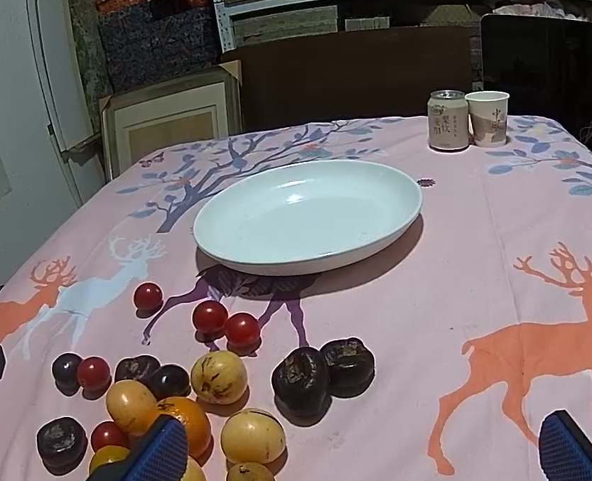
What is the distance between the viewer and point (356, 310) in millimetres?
369

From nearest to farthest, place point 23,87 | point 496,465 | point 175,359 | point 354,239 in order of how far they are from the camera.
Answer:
point 496,465, point 175,359, point 354,239, point 23,87

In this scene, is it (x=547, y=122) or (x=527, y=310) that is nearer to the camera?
(x=527, y=310)

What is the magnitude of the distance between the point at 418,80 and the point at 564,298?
1275mm

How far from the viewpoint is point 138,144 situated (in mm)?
1696

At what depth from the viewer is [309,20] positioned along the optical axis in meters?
1.470

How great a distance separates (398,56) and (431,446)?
143.0 centimetres

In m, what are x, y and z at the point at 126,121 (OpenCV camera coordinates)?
(-0.713, -0.505, 1.688)

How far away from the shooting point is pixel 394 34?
138.1 centimetres

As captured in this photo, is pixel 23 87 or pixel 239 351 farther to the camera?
pixel 23 87

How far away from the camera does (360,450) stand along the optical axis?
24.7 cm

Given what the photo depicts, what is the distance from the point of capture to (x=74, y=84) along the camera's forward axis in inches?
63.58

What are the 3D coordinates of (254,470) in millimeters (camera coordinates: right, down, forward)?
(-28, 131, 227)

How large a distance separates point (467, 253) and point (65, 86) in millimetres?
1768

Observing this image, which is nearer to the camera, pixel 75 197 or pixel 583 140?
pixel 583 140

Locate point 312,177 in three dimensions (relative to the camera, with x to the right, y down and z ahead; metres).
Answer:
(0.021, -0.085, 0.592)

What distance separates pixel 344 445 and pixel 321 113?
1.431 metres

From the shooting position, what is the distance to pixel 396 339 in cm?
32.8

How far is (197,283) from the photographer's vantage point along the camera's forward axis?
1.490 ft

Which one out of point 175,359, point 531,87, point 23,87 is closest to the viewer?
point 175,359

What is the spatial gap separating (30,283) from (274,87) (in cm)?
124.1

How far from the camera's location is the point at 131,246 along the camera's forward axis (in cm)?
56.0

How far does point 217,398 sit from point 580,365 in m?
0.264
